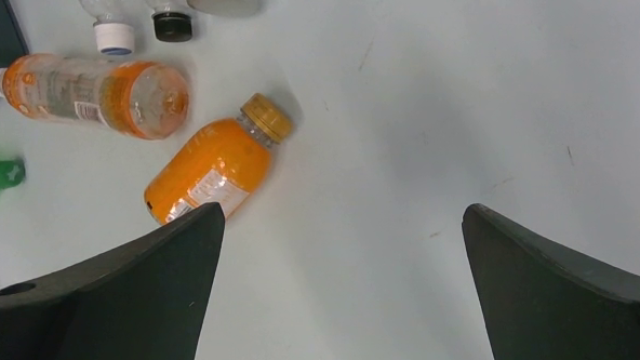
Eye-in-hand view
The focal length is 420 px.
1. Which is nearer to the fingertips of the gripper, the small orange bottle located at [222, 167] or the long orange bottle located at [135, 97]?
It's the small orange bottle.
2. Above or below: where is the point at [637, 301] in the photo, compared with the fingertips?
In the photo, the point at [637, 301] is below the fingertips.
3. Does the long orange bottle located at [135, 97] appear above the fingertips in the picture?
Yes.
